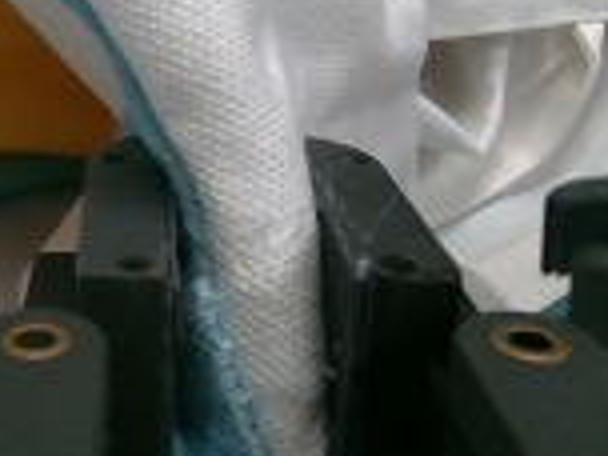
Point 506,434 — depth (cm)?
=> 6.7 centimetres.
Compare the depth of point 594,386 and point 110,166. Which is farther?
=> Point 110,166.
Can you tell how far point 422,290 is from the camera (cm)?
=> 8.3 centimetres.
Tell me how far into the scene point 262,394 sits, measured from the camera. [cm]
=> 9.3 centimetres.
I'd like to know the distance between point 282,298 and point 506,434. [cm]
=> 3.2 centimetres.
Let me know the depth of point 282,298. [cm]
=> 9.3 centimetres.
